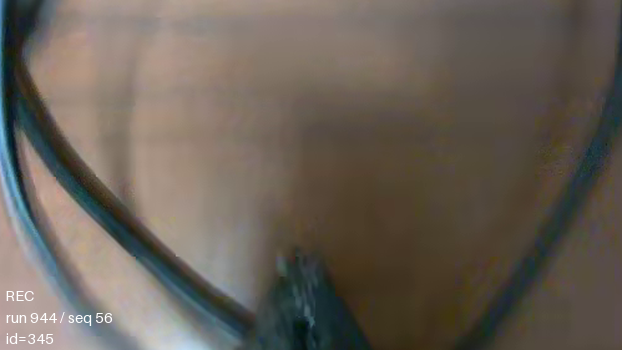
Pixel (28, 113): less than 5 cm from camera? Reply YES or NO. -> NO
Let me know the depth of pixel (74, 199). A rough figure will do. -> roughly 11 cm
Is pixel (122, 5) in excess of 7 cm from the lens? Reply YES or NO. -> YES
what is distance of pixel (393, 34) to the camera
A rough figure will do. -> roughly 10 cm
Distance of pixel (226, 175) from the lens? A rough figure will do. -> roughly 10 cm
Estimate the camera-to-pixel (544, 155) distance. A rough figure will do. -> roughly 10 cm
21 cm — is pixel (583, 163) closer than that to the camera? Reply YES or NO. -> YES
